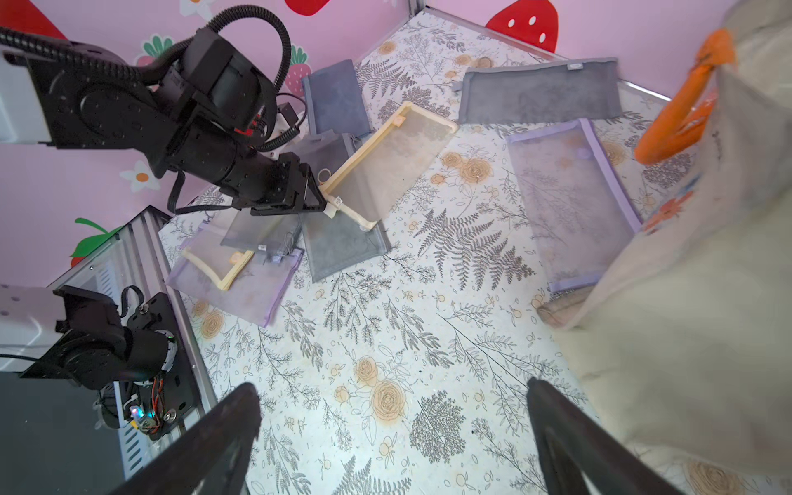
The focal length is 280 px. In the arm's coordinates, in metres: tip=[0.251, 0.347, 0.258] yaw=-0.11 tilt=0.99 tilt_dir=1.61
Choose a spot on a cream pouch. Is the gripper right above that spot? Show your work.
Cream pouch: at (394, 167)
Spot straight below the gripper: (441, 407)
Offset right in the image ≈ -0.052 m
Offset up in the image ≈ 0.321 m
Image right, in the arm's axes = (cos(yaw), sin(yaw)) = (cos(-0.11), sin(-0.11)) = (0.994, -0.110)
Image up, in the arm's axes = (-sin(yaw), cos(yaw)) = (0.110, 0.994)
Move = offset right × image right + offset up × image up = -0.052 × (0.994, -0.110) + 0.321 × (0.110, 0.994) = (-0.016, 0.325) m
New position = tip + move = (0.251, 0.347) + (-0.016, 0.325) = (0.235, 0.672) m
Distance to move = √((-0.016)² + 0.325²) = 0.325 m
Lined up (within 0.02 m)? 0.325 ≥ 0.02, so no
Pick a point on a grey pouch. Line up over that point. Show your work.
Grey pouch: at (342, 244)
Spot straight below the gripper: (441, 407)
Offset right in the image ≈ -0.133 m
Offset up in the image ≈ 0.199 m
Image right, in the arm's axes = (cos(yaw), sin(yaw)) = (cos(-0.11), sin(-0.11)) = (0.994, -0.110)
Image up, in the arm's axes = (-sin(yaw), cos(yaw)) = (0.110, 0.994)
Move = offset right × image right + offset up × image up = -0.133 × (0.994, -0.110) + 0.199 × (0.110, 0.994) = (-0.110, 0.212) m
New position = tip + move = (0.251, 0.347) + (-0.110, 0.212) = (0.141, 0.559) m
Distance to move = √((-0.110)² + 0.212²) = 0.239 m
Lined up to begin with (within 0.02 m)? 0.239 ≥ 0.02, so no
